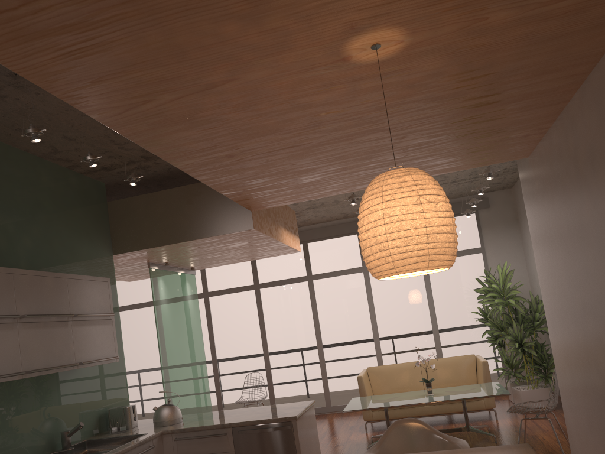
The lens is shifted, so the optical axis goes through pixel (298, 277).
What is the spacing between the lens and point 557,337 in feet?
15.2

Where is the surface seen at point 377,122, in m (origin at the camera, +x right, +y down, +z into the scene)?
(0.49, -0.97, 3.25)

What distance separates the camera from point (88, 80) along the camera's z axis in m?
2.26

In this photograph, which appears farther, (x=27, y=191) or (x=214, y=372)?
(x=214, y=372)

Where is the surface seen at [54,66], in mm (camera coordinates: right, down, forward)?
(-992, -856, 2115)

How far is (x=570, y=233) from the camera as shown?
379cm

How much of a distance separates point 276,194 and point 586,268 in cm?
251

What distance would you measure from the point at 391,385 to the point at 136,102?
245 inches

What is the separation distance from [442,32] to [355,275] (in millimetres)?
7107

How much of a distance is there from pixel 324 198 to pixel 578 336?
4342 millimetres

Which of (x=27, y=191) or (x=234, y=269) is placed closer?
(x=27, y=191)

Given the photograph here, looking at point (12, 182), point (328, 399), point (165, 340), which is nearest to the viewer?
point (12, 182)

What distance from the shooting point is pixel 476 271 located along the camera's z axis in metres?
8.87

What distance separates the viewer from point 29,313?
3625 millimetres

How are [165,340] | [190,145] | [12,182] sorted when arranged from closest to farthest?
1. [190,145]
2. [12,182]
3. [165,340]

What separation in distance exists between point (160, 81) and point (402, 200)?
4.02 ft

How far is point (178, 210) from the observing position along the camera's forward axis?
5333 millimetres

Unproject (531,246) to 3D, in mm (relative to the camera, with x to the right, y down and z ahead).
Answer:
(3625, -481, 8121)

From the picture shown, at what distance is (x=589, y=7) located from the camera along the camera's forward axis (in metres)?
2.26

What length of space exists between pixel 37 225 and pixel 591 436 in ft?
15.8

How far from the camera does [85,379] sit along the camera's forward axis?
4709 millimetres

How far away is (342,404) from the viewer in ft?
30.3

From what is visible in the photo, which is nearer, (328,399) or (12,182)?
(12,182)
